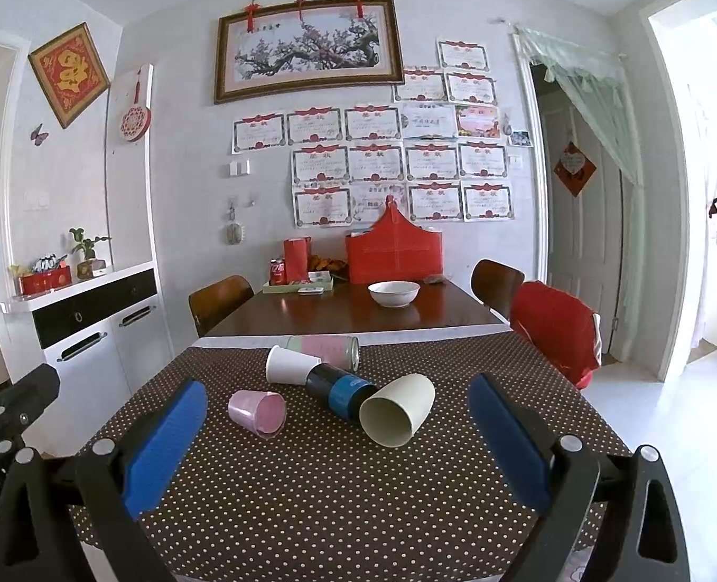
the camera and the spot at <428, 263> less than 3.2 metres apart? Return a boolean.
true
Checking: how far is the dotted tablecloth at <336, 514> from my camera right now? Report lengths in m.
Depth: 0.29 metres.
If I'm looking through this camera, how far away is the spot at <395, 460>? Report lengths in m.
It's about 0.38 metres away.
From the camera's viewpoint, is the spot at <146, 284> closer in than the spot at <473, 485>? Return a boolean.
false
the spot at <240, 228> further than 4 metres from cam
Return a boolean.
false
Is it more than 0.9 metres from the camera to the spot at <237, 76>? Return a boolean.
true
